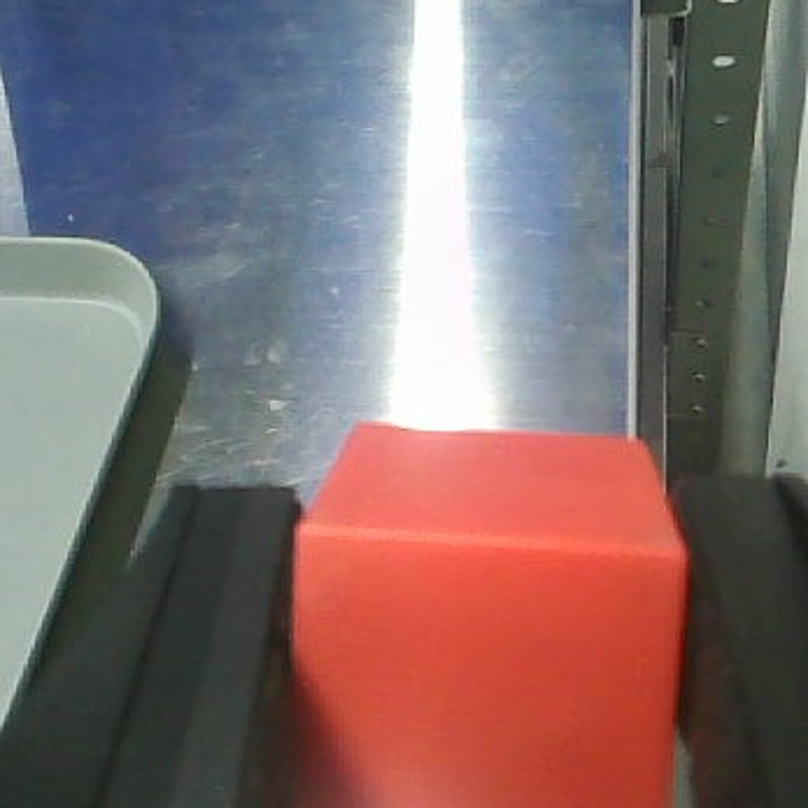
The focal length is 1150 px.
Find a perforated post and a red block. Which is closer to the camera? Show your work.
Perforated post: pixel (729, 78), depth ≈ 72.7 cm
Red block: pixel (490, 613), depth ≈ 9.5 cm
Compare the depths: 9.5 < 72.7
Closer to the camera: red block
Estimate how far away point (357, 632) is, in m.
0.096
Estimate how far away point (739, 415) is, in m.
1.075
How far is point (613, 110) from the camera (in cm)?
35.8
